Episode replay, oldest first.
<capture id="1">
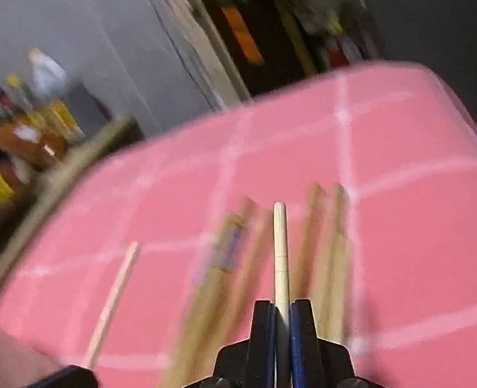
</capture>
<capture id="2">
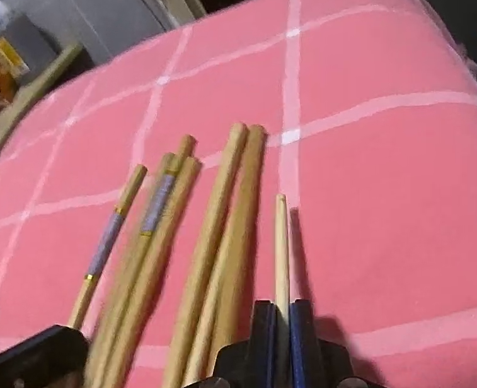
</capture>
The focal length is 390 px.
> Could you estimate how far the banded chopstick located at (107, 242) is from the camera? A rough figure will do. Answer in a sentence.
Its depth is about 20 cm.
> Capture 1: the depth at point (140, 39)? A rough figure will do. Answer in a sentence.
It's 76 cm away.
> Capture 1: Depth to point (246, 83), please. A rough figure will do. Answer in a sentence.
It's roughly 86 cm from the lens.
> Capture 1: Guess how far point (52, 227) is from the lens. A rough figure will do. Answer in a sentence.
It's roughly 44 cm from the lens.
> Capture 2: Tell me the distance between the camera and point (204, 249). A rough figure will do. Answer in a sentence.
I'd say 16 cm.
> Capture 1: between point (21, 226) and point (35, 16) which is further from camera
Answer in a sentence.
I'd go with point (35, 16).
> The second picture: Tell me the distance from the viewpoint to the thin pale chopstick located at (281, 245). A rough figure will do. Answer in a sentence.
That's 15 cm.
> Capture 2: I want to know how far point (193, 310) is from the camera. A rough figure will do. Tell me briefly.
14 cm or so.
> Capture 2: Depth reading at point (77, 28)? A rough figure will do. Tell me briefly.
Close to 72 cm.
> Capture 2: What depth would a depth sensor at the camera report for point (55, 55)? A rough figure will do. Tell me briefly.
Roughly 72 cm from the viewpoint.
